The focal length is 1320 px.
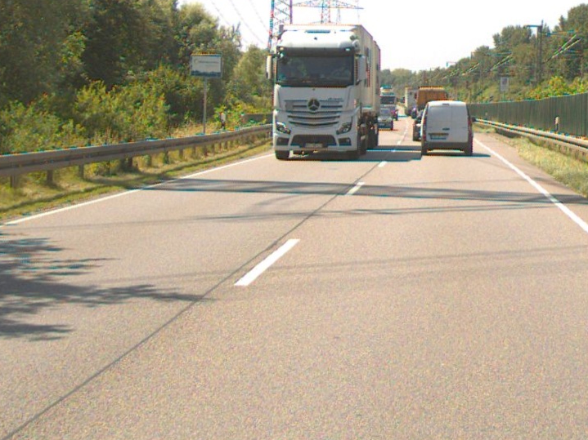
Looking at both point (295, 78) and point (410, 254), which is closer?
point (410, 254)

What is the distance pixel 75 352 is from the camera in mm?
8666

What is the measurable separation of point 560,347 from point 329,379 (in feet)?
6.08

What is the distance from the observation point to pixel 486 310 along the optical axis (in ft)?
33.3

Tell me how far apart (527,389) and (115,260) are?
7103 millimetres

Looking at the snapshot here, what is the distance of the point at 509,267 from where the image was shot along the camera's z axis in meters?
12.8

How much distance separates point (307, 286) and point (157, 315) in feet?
6.10

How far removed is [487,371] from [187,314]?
2.93 metres

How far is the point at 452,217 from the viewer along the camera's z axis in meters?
18.9

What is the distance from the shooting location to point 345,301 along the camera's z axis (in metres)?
10.6

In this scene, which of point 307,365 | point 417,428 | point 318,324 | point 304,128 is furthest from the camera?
point 304,128

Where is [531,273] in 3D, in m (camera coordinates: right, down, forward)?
(2.23, 0.49, 12.38)

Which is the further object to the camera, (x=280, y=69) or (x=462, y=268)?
(x=280, y=69)

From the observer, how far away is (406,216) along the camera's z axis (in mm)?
18820

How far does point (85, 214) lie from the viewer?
19.3 m

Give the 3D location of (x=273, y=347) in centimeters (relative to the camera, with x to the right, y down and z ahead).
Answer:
(-13, 81, 902)

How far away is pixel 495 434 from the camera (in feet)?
20.8

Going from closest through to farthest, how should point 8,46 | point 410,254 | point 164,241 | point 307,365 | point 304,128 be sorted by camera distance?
point 307,365
point 410,254
point 164,241
point 304,128
point 8,46

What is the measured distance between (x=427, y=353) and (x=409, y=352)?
0.13m

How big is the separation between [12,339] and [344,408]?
9.86 feet

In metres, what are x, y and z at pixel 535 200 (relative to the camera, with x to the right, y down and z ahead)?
(4.12, -0.30, 22.44)

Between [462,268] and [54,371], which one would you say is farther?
[462,268]

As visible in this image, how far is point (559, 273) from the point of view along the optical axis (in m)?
12.4
